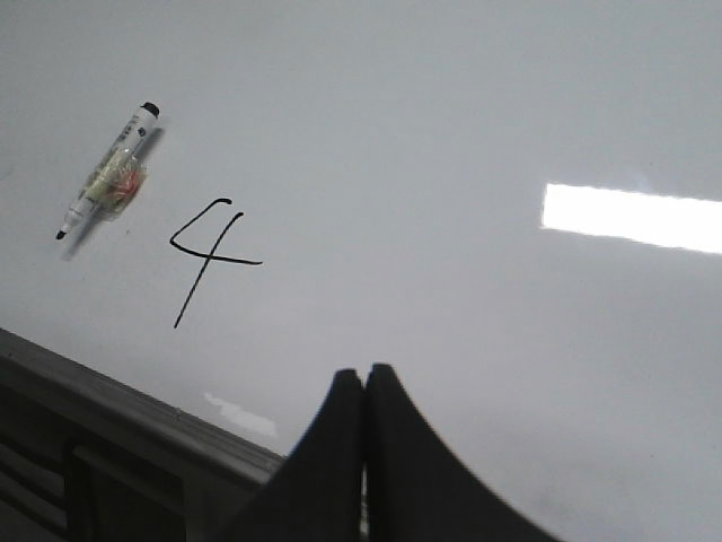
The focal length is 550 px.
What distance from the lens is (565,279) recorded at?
30.6 centimetres

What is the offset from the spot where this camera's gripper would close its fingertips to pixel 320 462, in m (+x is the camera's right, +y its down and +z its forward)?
(-0.007, -0.003, -0.039)

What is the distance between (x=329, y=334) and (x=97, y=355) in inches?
7.17

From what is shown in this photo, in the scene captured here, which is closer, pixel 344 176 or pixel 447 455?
pixel 447 455

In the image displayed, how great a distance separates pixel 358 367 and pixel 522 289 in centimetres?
10.6

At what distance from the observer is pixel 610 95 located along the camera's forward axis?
1.114 ft

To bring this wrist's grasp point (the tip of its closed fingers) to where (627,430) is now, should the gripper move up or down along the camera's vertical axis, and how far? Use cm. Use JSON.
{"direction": "down", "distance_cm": 5.0}

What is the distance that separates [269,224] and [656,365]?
0.257 metres

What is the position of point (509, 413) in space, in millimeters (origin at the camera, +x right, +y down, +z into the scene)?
(75, 80, 289)

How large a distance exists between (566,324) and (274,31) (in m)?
0.349

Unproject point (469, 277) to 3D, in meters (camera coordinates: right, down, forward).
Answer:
(0.062, 0.011, 0.327)

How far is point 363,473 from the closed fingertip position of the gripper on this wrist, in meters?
0.025

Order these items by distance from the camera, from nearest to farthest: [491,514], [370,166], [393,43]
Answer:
[491,514] < [370,166] < [393,43]

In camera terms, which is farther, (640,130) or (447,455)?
(640,130)

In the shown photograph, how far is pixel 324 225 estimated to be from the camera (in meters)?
0.380

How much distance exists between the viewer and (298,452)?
0.269ft

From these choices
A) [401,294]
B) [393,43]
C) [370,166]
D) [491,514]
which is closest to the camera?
[491,514]

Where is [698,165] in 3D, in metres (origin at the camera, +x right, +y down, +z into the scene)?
(0.182, -0.051, 0.305)

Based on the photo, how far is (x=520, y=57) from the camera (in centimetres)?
37.5

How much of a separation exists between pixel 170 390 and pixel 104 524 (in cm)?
25.4

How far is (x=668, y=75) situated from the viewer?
0.331 m

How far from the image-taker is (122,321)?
1.337 ft

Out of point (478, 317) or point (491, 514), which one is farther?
point (478, 317)

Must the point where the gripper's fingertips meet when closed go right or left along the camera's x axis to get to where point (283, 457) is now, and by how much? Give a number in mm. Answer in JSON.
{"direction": "left", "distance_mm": 48}

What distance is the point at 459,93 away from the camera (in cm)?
38.3

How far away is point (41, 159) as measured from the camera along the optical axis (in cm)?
52.4

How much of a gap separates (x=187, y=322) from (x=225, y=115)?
0.592 ft
